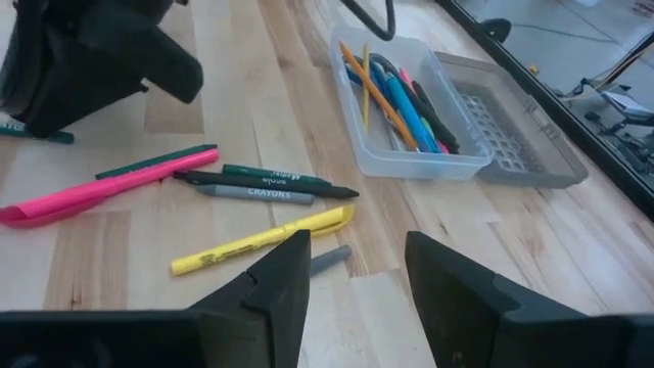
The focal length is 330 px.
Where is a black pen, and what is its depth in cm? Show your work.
Location: (200, 178)
Endpoints: (174, 175), (358, 193)
Size in pixels = √((358 - 174)² + (193 - 175)²) = 185 px
Real size ≈ 14.4 cm
Distance = focal length · real size / size in pixels = 330 · 14.4 / 185 = 25.7 cm
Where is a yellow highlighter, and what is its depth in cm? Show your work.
Location: (328, 221)
Endpoints: (171, 271), (353, 214)
Size in pixels = √((353 - 171)² + (271 - 214)²) = 191 px
Real size ≈ 13.4 cm
Distance = focal length · real size / size in pixels = 330 · 13.4 / 191 = 23.2 cm
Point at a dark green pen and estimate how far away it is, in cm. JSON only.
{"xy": [230, 169], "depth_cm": 26.0}
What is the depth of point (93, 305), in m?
0.18
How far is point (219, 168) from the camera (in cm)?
26.5
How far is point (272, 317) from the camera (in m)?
0.06
